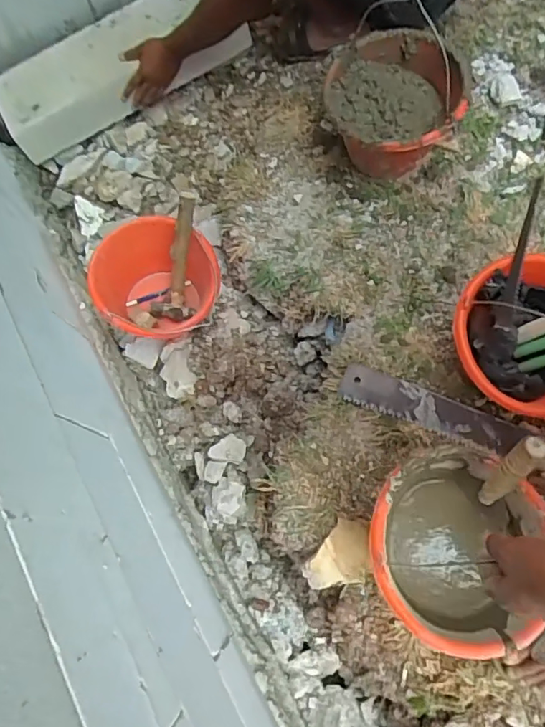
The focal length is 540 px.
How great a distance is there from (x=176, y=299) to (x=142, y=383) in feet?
0.641

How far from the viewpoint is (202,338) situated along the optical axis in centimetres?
114.9

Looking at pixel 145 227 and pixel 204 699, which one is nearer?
pixel 204 699

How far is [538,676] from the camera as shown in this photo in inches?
30.21

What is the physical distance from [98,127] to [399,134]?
0.737 meters

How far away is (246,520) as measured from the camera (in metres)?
1.056

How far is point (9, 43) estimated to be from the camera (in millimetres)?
1253

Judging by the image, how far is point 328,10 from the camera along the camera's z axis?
3.491ft

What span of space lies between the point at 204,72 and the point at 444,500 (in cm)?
112.4

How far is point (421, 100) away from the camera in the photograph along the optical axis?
0.962 meters

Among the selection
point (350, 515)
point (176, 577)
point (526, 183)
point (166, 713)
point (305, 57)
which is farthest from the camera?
point (305, 57)

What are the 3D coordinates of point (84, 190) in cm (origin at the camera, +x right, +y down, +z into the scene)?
(-44.4, -41.0, 126.9)

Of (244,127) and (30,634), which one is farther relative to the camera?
(244,127)

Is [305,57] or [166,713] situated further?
[305,57]

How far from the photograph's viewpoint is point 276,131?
1.127 meters

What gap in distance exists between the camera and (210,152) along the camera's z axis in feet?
4.116

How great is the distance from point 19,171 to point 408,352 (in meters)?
0.955

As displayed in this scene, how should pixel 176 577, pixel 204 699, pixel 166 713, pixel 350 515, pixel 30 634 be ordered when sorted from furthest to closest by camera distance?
pixel 350 515 > pixel 176 577 > pixel 204 699 > pixel 166 713 > pixel 30 634

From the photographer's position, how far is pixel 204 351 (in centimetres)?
113.9

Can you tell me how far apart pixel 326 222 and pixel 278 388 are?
344 millimetres

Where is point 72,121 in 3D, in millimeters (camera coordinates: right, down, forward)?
(-461, -556, 1231)

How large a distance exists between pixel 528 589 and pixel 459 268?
68.0 centimetres

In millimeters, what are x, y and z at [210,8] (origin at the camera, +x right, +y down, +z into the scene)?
(-117, -670, 1009)
